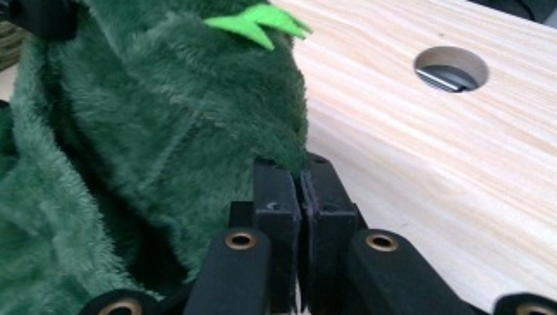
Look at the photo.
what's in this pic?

A black gripper with its jaws together is next to a fuzzy dark green item with a bright green piece on it, on a light wood-grain table with a round hole.

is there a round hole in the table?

Yes, there's a round hole cut into the tabletop.

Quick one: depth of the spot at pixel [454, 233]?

0.204m

